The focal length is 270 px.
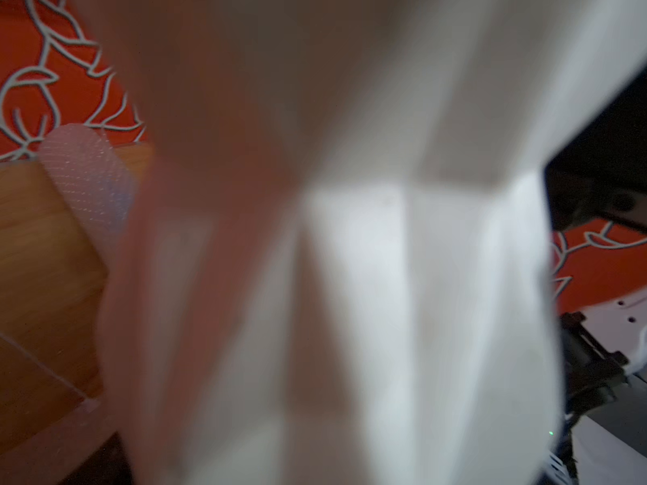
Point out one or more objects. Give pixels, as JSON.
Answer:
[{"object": "blurred vase", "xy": [384, 294]}]

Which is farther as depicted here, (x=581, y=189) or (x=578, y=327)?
(x=578, y=327)

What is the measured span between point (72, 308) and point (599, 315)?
0.579 m

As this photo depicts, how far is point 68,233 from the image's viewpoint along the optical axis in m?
0.328

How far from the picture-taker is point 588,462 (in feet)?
1.231

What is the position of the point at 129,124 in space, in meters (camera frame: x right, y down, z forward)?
(-0.383, -0.219, 0.515)

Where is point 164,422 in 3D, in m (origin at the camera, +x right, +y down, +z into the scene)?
(-0.054, 0.057, 0.091)

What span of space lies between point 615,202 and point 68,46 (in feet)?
2.050

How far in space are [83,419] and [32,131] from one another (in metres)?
0.430

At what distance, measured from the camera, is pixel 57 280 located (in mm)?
285

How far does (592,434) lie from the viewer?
412 millimetres

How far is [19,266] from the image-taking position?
0.280 m

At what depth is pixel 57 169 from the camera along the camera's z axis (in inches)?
14.32

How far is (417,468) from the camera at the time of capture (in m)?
0.083

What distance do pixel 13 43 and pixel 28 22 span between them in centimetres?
3.3

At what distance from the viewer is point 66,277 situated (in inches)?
11.43

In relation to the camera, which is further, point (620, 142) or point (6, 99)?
point (6, 99)

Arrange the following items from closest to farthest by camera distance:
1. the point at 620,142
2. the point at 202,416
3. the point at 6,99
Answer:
the point at 202,416 < the point at 620,142 < the point at 6,99
